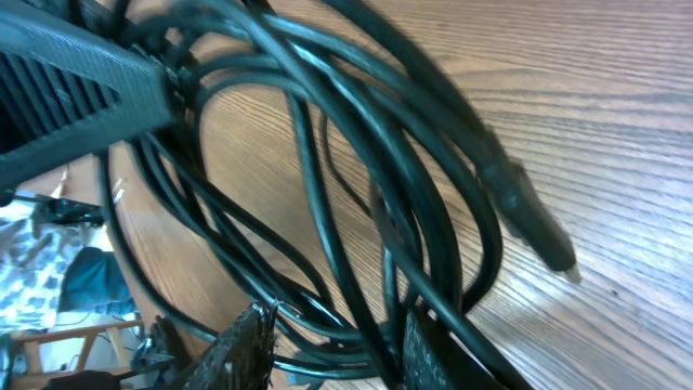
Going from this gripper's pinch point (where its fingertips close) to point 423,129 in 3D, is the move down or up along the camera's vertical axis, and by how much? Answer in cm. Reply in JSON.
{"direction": "up", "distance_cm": 5.0}

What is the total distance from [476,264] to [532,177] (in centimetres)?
8.2

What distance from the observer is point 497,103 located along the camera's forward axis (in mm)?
307

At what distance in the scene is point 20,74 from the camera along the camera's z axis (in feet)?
0.33

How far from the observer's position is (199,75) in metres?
0.10

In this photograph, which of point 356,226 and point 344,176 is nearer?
point 356,226

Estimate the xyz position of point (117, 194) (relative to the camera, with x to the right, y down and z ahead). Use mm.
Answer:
(-529, 3, 816)

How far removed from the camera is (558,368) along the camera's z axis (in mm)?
234

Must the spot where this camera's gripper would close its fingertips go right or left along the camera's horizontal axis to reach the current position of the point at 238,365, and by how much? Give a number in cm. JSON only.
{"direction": "left", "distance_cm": 2.0}

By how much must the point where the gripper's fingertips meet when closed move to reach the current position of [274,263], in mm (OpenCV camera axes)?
(-85, 52, 337)

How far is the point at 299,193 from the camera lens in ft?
1.43

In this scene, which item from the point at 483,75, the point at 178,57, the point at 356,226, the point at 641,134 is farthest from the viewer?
the point at 356,226

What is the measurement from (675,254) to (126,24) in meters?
0.30

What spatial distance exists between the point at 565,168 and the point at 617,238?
0.06 metres

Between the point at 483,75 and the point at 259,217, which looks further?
the point at 259,217

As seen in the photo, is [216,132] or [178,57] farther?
[216,132]

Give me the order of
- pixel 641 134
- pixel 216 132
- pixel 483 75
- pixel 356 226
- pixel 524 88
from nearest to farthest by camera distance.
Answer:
pixel 641 134
pixel 524 88
pixel 483 75
pixel 356 226
pixel 216 132

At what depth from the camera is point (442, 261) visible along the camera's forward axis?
0.09 meters

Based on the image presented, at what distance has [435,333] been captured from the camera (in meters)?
0.07

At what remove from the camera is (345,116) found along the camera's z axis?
8.4cm

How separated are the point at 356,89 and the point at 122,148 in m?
0.91

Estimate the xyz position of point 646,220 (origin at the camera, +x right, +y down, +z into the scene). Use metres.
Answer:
(0.197, 0.018, 0.226)

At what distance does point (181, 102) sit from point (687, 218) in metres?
0.28

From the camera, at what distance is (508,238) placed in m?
0.27

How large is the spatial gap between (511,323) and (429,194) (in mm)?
221

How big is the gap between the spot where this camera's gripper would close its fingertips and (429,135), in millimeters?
54

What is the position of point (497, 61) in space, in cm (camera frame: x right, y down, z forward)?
(13.9, -11.9, 31.6)
